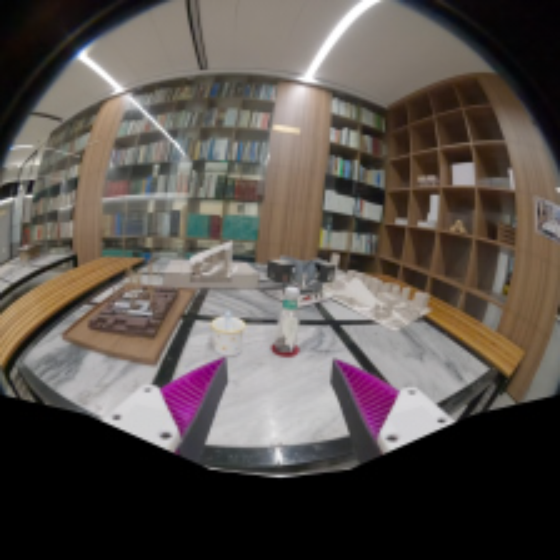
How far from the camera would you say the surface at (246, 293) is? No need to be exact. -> I'd say 46 inches.
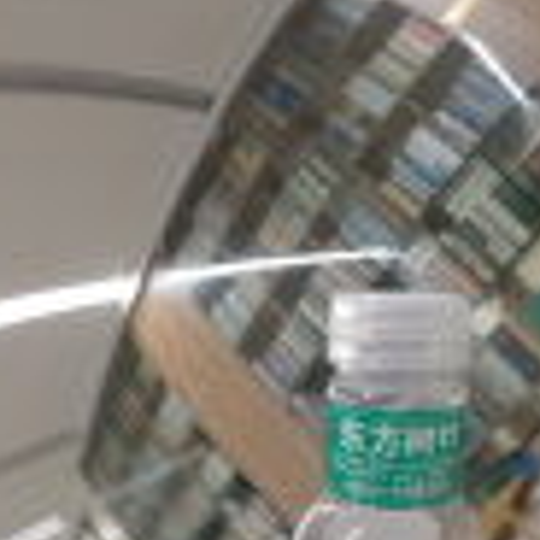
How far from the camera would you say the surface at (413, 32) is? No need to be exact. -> I'd say 95 inches.
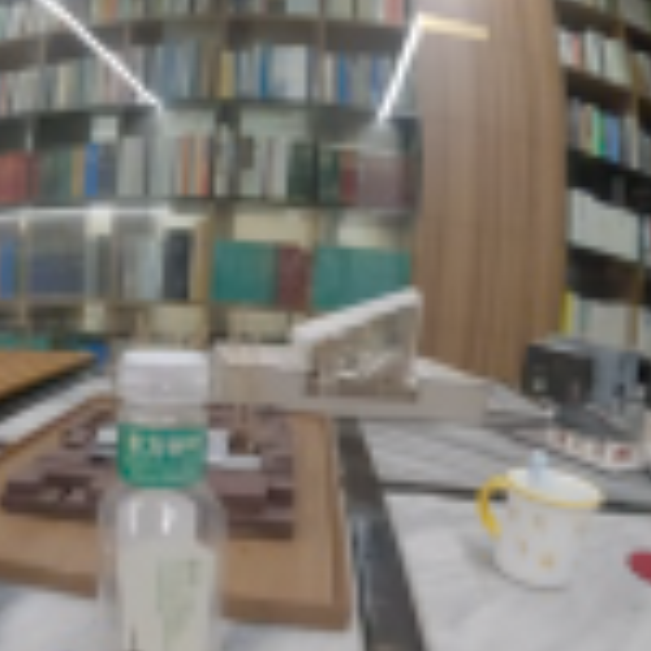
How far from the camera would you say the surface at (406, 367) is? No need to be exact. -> I'd say 43 inches.
